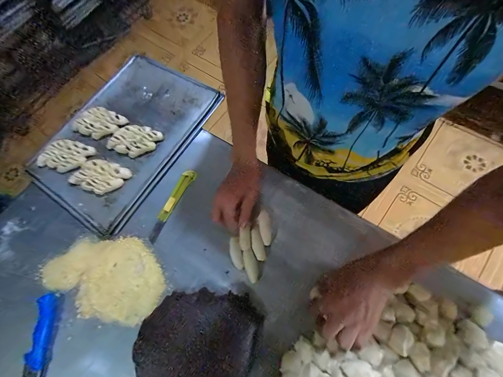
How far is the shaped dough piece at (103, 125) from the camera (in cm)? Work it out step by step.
Edges: (71, 126), (128, 121)
True size parallel to the image plane ≈ 15.2 cm
Size in pixels = √((128 - 71)² + (126 - 121)²) = 57 px
Focal length ≈ 230 px
Distance from the camera = focal length × true size / size in pixels = 230 × 15.2 / 57 = 61.3 cm
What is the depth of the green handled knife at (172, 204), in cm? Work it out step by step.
Edges: (192, 170), (148, 239)
True size parallel to the image plane ≈ 19.5 cm
Size in pixels = √((192 - 148)² + (239 - 170)²) = 82 px
Distance from the camera = focal length × true size / size in pixels = 230 × 19.5 / 82 = 54.7 cm
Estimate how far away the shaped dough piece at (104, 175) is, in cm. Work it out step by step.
Edges: (67, 181), (132, 173)
True size parallel to the image plane ≈ 15.7 cm
Size in pixels = √((132 - 67)² + (181 - 173)²) = 65 px
Distance from the camera = focal length × true size / size in pixels = 230 × 15.7 / 65 = 55.6 cm
